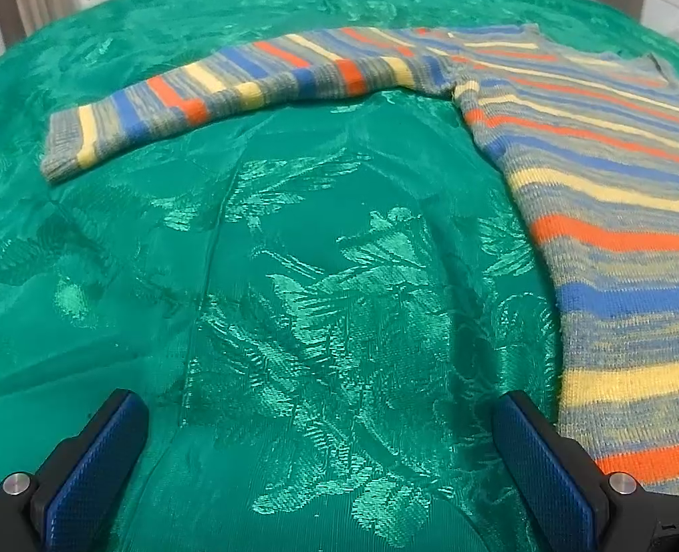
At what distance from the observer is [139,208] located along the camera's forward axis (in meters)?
0.141

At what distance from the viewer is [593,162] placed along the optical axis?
162mm

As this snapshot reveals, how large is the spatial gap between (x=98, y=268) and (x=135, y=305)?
2.5cm

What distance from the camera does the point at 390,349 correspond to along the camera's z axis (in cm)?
10.6

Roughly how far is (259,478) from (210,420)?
0.020 m

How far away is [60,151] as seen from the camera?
172mm

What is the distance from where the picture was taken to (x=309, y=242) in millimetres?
128

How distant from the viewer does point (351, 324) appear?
0.110m

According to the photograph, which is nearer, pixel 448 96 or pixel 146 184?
pixel 146 184

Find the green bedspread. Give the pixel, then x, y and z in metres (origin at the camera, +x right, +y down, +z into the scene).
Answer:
(296,301), at (-0.012, 0.007, 0.114)

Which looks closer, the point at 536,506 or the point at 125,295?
the point at 536,506

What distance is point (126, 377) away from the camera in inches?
3.87

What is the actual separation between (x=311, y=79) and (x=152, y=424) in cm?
18.4

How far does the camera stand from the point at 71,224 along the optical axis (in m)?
0.137

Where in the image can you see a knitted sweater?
(677, 248)

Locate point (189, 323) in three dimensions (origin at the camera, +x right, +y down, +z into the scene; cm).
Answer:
(-4.1, 1.3, 10.9)

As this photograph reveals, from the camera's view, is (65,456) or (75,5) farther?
(75,5)

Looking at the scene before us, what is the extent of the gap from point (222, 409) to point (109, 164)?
0.444 feet

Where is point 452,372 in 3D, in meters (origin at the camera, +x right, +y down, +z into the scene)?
(0.029, 0.025, 0.103)
